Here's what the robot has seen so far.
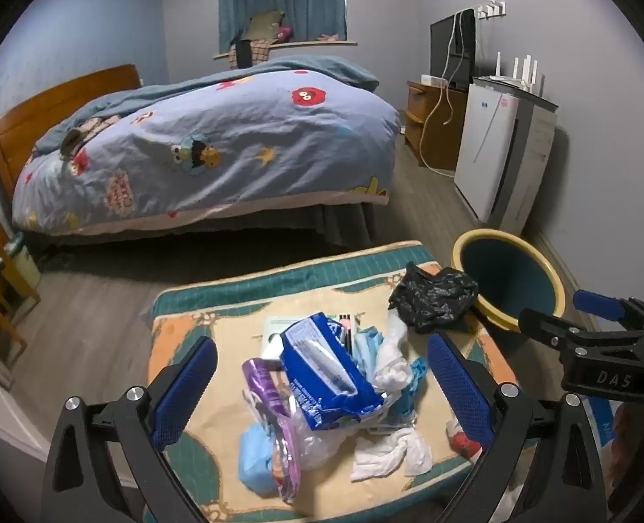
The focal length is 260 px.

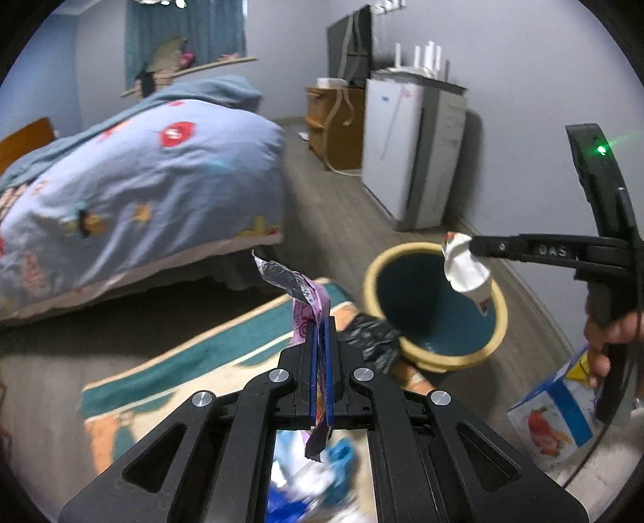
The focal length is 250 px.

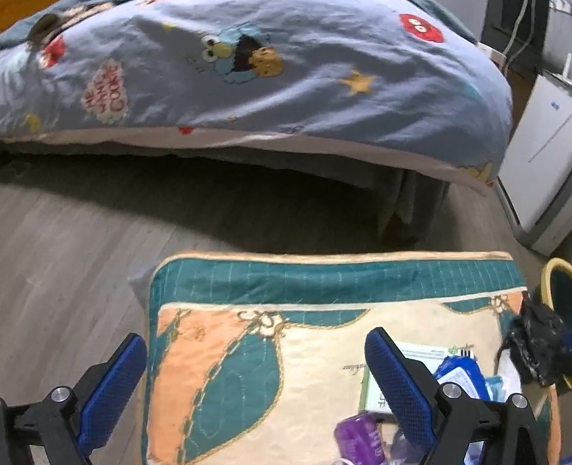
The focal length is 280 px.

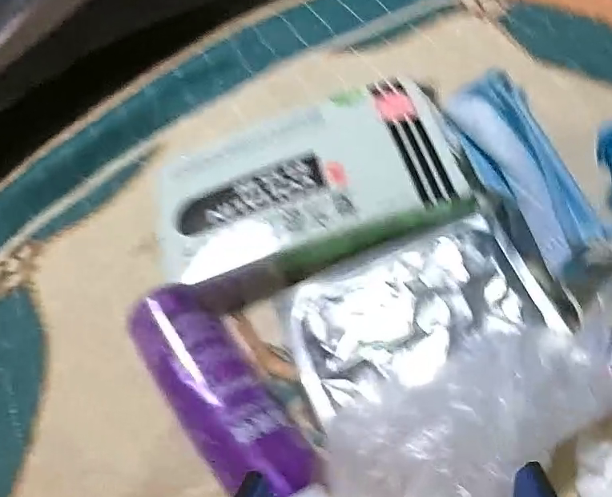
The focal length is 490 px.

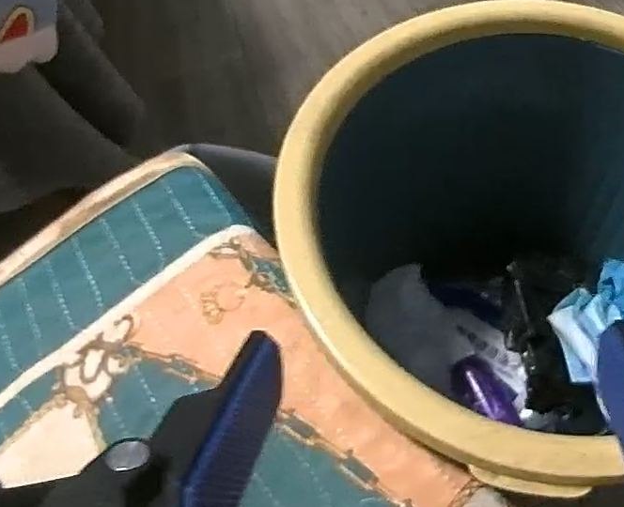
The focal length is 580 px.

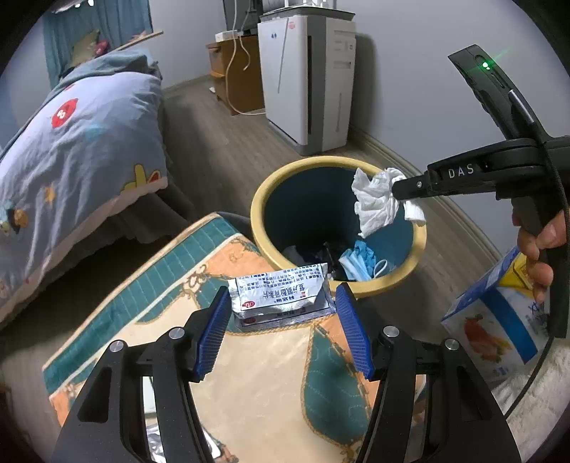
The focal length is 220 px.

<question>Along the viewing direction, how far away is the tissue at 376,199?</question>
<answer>0.180 m</answer>
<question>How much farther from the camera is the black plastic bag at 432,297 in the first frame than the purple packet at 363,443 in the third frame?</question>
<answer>0.176 m</answer>
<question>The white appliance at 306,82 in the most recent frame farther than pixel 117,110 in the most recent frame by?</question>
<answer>0.370 m</answer>
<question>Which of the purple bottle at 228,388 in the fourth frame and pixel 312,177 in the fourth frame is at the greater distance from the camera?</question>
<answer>Pixel 312,177 in the fourth frame</answer>
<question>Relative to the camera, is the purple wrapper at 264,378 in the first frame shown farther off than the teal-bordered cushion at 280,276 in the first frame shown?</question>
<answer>No</answer>
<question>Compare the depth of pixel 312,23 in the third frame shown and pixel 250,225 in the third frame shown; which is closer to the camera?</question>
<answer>Pixel 312,23 in the third frame shown</answer>
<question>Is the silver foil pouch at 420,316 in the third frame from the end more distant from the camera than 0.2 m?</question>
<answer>No</answer>
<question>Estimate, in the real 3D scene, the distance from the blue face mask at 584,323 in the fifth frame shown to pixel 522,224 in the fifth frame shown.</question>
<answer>0.109 m</answer>
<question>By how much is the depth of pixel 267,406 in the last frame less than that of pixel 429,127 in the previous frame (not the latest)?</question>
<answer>0.146 m</answer>
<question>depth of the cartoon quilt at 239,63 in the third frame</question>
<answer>0.415 m</answer>
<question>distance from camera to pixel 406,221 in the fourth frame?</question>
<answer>0.193 m</answer>
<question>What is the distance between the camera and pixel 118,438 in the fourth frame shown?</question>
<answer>0.185 m</answer>
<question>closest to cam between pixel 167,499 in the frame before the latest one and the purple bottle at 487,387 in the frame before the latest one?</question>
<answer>Pixel 167,499 in the frame before the latest one</answer>
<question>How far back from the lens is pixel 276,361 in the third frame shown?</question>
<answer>0.236 m</answer>
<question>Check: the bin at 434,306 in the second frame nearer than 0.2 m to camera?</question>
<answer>No</answer>
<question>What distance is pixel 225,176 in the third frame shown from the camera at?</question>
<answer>0.757 m</answer>
